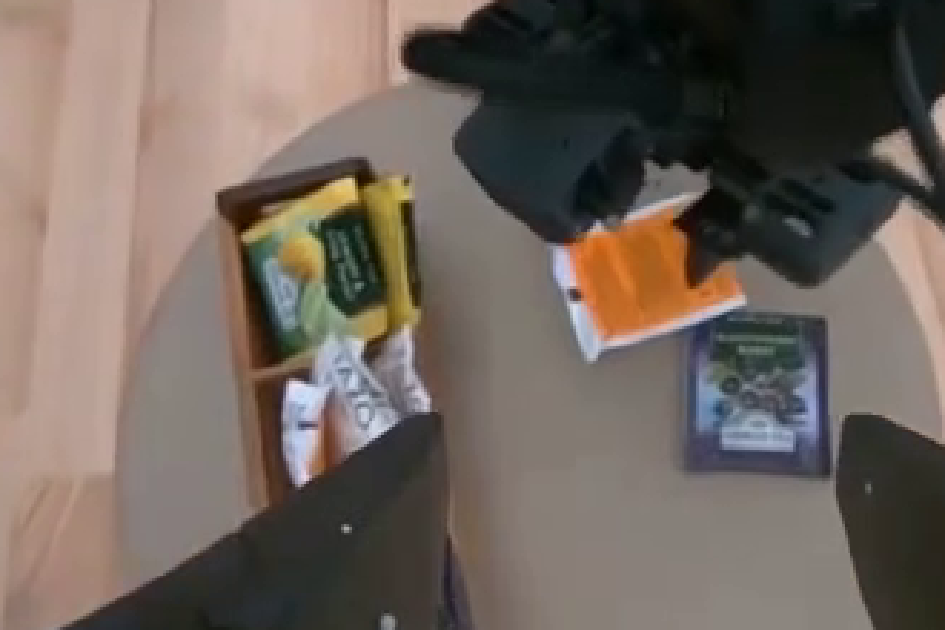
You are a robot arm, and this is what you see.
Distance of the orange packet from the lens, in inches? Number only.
17.3
